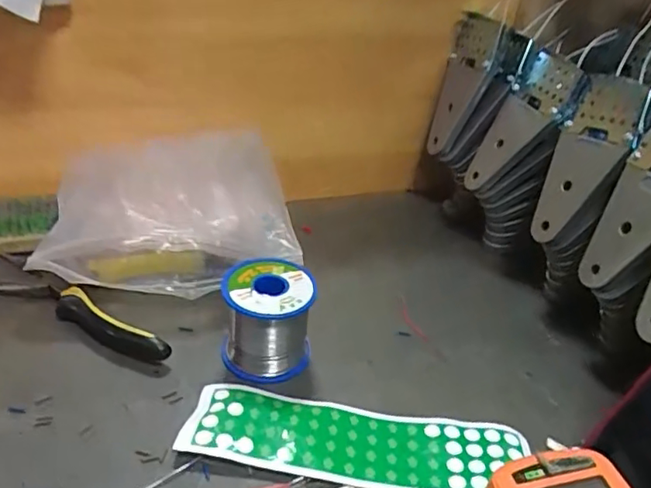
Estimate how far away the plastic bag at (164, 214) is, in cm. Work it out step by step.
Edges: (24, 268), (290, 216)
Physical size ≈ 23.6 cm
Size in pixels = √((290 − 24)² + (268 − 216)²) = 271 px
Focal length ≈ 560 px
Distance = focal length × physical size ÷ size in pixels = 560 × 23.6 ÷ 271 = 48.8 cm
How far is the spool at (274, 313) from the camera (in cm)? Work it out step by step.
Edges: (268, 258), (268, 382)
Physical size ≈ 9.1 cm
Size in pixels = 382 − 258 = 124 px
Distance = focal length × physical size ÷ size in pixels = 560 × 9.1 ÷ 124 = 41.1 cm
